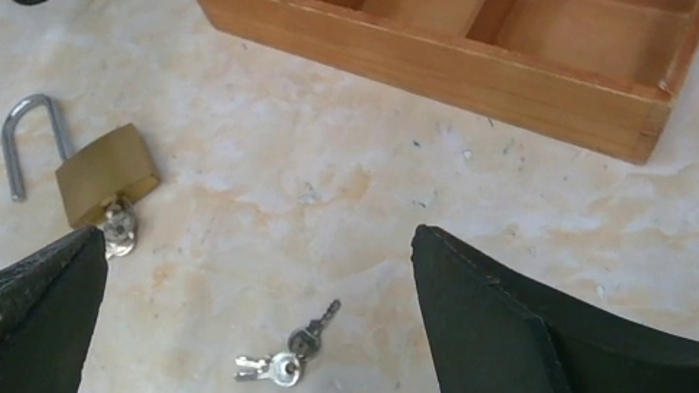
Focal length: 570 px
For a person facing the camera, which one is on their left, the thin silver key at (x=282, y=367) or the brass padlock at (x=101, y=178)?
The thin silver key.

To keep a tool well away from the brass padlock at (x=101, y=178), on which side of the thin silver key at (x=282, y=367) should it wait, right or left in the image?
Right.

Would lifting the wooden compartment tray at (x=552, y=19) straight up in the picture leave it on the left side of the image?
No.

